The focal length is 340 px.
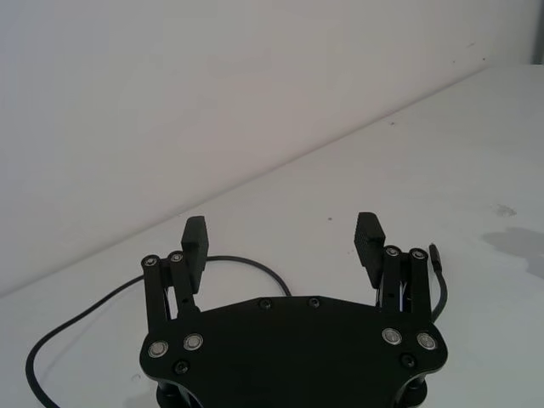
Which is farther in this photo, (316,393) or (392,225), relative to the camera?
(392,225)

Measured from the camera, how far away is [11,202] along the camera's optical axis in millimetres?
373

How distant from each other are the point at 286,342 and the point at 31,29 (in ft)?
1.285

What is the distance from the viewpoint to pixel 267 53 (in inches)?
19.33

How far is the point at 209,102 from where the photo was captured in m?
0.464

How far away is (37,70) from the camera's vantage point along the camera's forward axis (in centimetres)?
34.1

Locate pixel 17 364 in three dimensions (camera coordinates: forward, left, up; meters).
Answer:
(0.327, 0.252, -0.163)

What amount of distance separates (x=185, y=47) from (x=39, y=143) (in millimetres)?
204

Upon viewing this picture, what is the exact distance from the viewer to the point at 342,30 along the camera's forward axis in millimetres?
535

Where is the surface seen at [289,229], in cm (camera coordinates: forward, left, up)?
(43.4, -2.1, -3.9)

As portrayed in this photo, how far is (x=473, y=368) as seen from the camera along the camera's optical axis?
257mm

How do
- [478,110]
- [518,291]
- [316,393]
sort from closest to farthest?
1. [316,393]
2. [518,291]
3. [478,110]

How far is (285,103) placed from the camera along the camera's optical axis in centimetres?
53.8

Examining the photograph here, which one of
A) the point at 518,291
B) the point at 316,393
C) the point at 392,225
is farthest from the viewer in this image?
the point at 392,225

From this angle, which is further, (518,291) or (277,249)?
(277,249)

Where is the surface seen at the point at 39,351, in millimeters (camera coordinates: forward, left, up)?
(337, 237, -155)

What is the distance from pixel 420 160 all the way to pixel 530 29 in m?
0.482

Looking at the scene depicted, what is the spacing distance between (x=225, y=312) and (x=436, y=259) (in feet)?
0.969

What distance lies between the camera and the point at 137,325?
342 mm

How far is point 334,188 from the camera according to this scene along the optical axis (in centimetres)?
48.9

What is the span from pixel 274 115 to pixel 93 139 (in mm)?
267

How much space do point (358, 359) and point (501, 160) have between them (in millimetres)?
474
